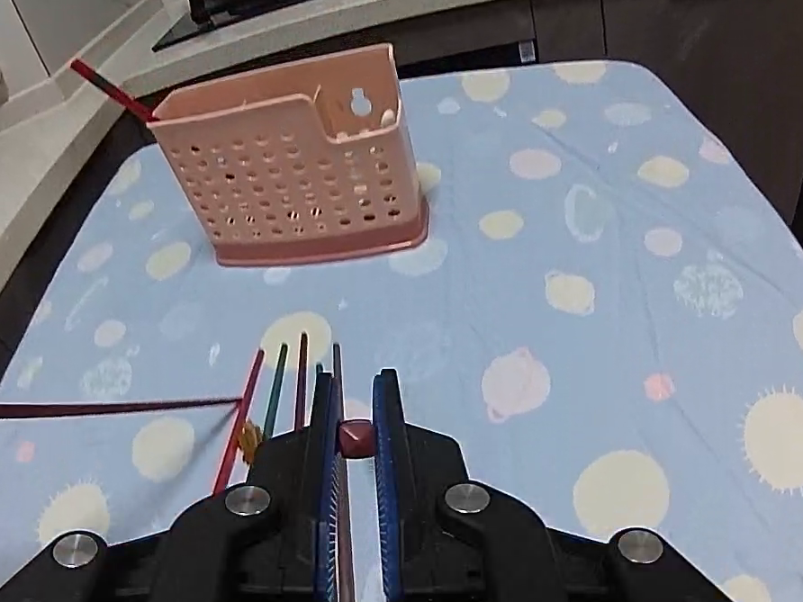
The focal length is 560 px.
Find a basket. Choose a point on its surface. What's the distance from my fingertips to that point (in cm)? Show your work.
Where the fingertips would meet: at (362, 407), depth ≈ 12.9 cm
Basket: at (292, 163), depth ≈ 39.2 cm
Forward = object depth - fingertip depth = 39.2 - 12.9 = 26.3 cm
Right of the fingertips ≈ -4.8 cm
Down from the fingertips ≈ -10.1 cm
Distance = √(forward² + right² + down²) = √(26.3² + (-4.8)² + (-10.1)²) = 28.6 cm
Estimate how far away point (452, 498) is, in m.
0.073
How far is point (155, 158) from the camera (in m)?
0.665
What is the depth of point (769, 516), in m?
0.205
